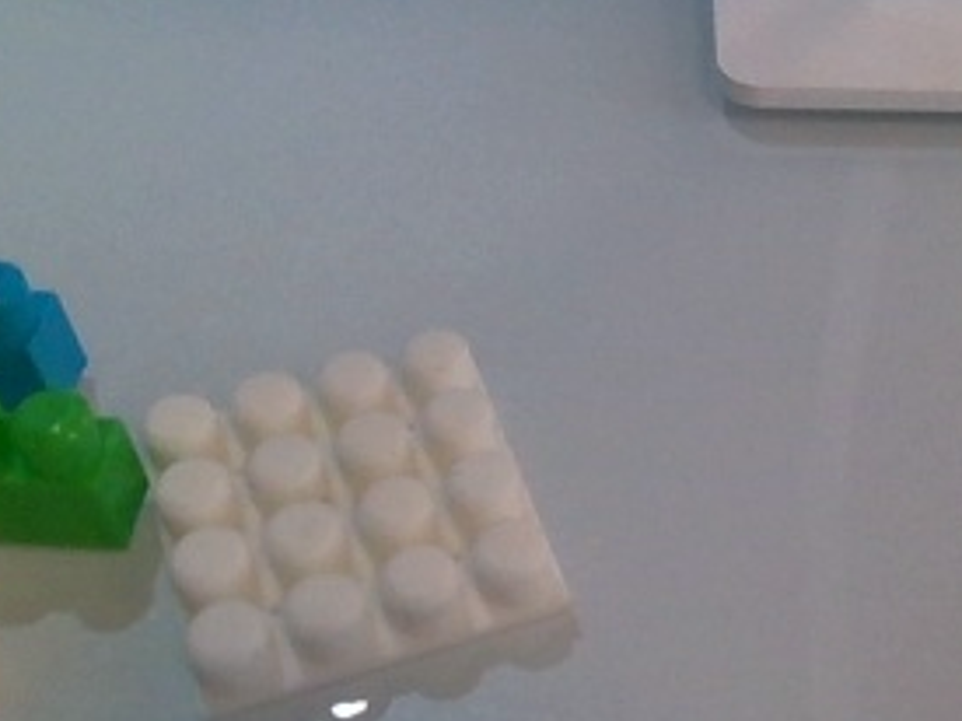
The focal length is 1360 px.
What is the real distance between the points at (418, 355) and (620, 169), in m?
0.230
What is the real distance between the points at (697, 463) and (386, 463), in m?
0.116
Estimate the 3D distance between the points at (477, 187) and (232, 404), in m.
0.165
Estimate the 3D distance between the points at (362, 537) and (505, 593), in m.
0.059
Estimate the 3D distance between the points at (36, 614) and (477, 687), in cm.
16.5
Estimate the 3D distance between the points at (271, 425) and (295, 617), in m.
0.086
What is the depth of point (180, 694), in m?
0.456
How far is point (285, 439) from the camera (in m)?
0.505
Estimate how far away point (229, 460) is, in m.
0.496
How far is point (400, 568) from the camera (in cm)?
46.7
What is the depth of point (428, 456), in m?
0.509
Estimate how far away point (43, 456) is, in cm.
47.4
